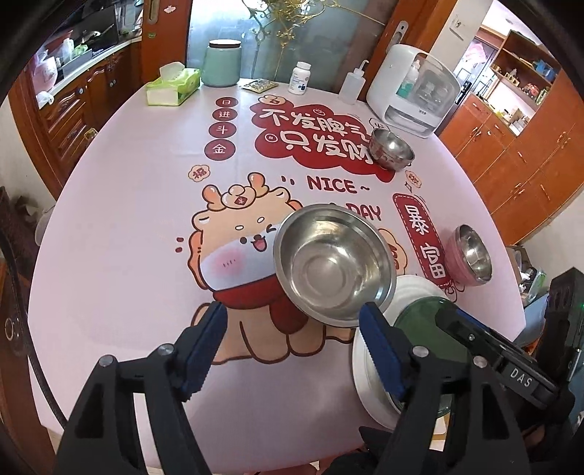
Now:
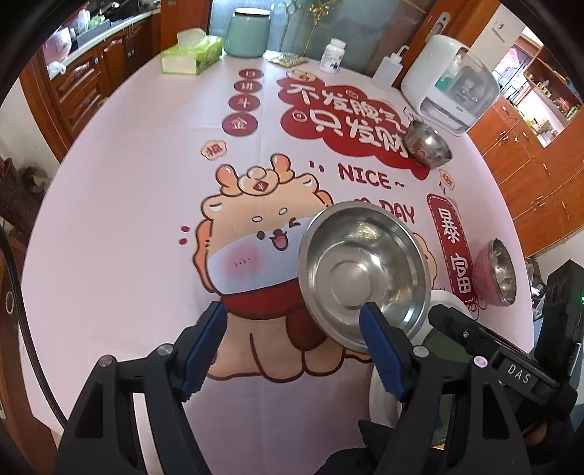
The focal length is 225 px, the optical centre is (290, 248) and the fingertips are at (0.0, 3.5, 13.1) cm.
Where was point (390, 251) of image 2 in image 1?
[356, 244]
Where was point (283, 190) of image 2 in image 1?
[260, 202]
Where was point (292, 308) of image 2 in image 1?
[274, 298]
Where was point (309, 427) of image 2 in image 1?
[300, 405]
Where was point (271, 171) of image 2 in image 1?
[248, 187]
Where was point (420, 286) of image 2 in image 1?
[387, 271]
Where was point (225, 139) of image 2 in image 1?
[208, 163]
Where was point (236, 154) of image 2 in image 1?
[218, 175]
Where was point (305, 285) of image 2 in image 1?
[283, 278]
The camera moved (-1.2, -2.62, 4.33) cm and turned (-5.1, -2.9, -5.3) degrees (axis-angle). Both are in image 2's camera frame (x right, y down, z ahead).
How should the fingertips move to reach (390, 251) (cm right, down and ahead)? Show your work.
Same point in image 1: (356, 244)
Lens distortion: small
Corrected for the turn = (356, 244) rotated by (5.1, 2.9, 5.3) degrees = (370, 230)
Parallax in y = 230 - 251 = -21 px
Pixels from centre = 230 - 248 = -18 px
Depth = (focal length × move down - pixels from centre × move ahead) / parallax = (225 × (-2.62) - (-18) × 4.33) / (-21) = (-589.5 - (-77.94)) / (-21) = -511.56 / (-21) = 24.4 cm
Right of the camera ≈ 11.7 cm
Down from the camera ≈ 0.4 cm
From the fingertips = (right, down, depth) - fingertips = (11.7, 0.4, 24.4) - (0.0, 3.5, 13.1) = (11.7, -3.1, 11.3) cm
Between the fingers? no
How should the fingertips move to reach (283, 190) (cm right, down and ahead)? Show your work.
Same point in image 1: (260, 202)
Lens distortion: small
Corrected for the turn = (260, 202) rotated by (5.1, 2.9, 5.3) degrees = (276, 179)
Parallax in y = 179 - 190 = -11 px
Pixels from centre = 179 - 248 = -69 px
Depth = (focal length × move down - pixels from centre × move ahead) / parallax = (225 × (-2.62) - (-69) × 4.33) / (-11) = (-589.5 - (-298.77)) / (-11) = -290.73 / (-11) = 26.4 cm
Right of the camera ≈ -0.8 cm
Down from the camera ≈ -7.0 cm
From the fingertips = (right, down, depth) - fingertips = (-0.8, -7.0, 26.4) - (0.0, 3.5, 13.1) = (-0.8, -10.5, 13.3) cm
Between the fingers? no
